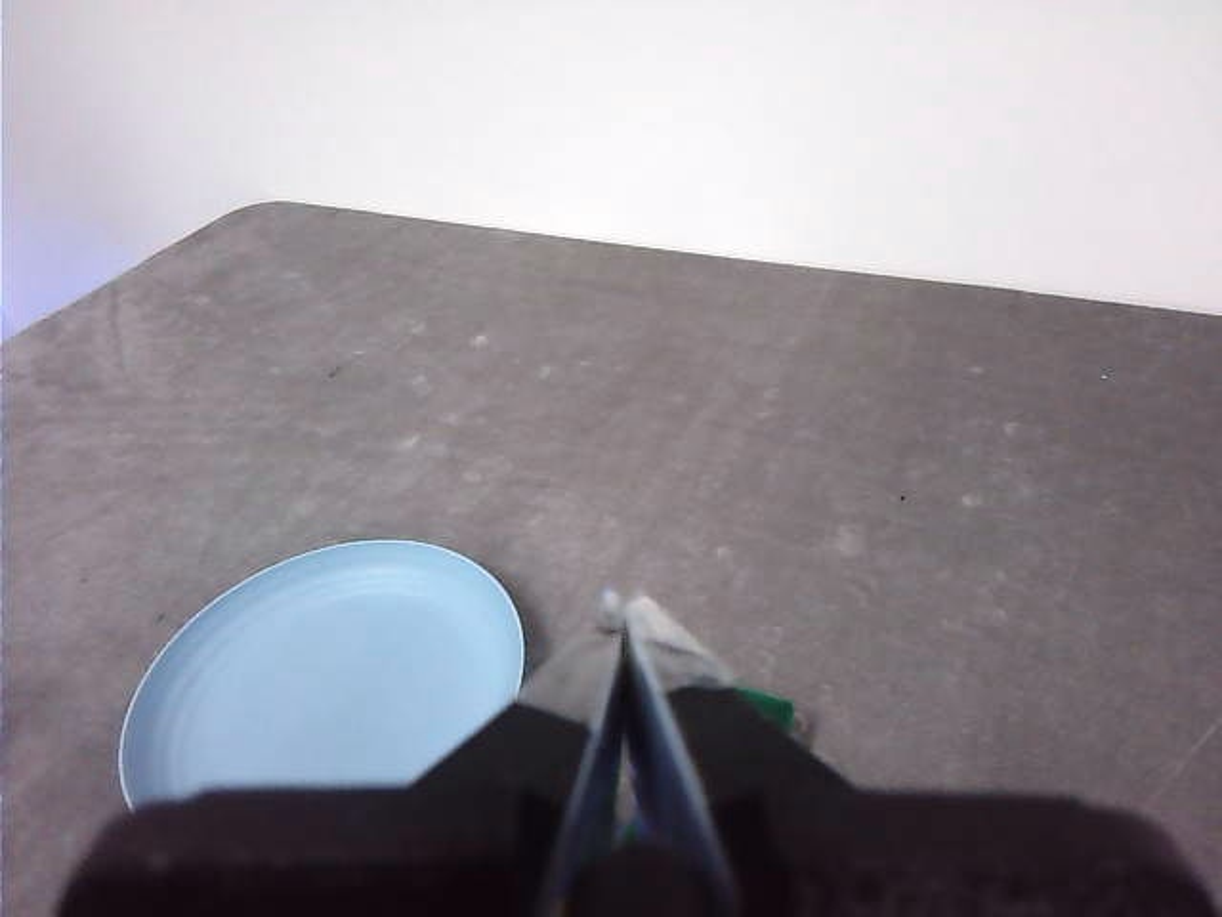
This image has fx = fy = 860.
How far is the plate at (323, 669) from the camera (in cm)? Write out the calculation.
Real size ≈ 19.4 cm
Edge pixels: (142, 681), (524, 651)
Size in the image = √((524 - 142)² + (681 - 651)²) = 383 px
Distance = focal length · real size / size in the image = 860 · 19.4 / 383 = 43.6 cm
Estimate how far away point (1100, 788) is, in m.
0.392
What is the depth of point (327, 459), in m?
0.631
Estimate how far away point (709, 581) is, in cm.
50.9
